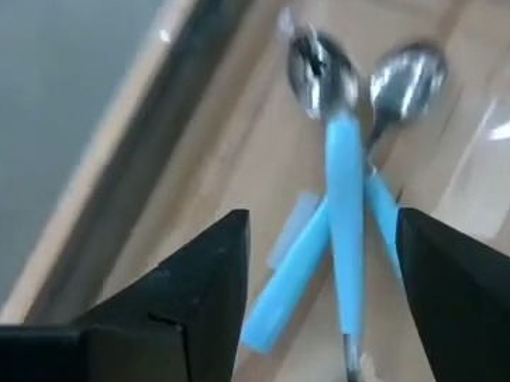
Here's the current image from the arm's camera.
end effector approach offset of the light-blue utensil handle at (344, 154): 3.2 in.
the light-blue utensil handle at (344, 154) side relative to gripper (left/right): Right.
